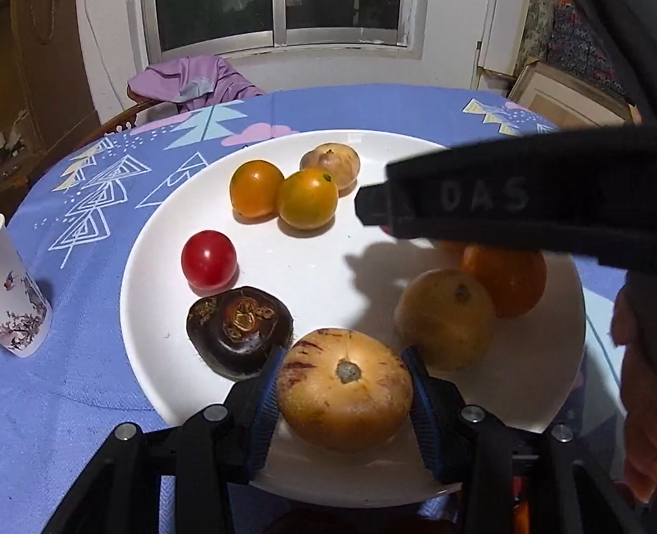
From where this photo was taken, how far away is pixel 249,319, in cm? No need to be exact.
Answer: 13 centimeters
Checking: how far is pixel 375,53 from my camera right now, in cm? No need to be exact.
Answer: 105 centimeters
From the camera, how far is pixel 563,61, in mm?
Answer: 887 millimeters
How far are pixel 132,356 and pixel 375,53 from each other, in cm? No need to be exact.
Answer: 134 centimeters
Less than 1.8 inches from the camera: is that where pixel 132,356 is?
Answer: no
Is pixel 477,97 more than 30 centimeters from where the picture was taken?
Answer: yes
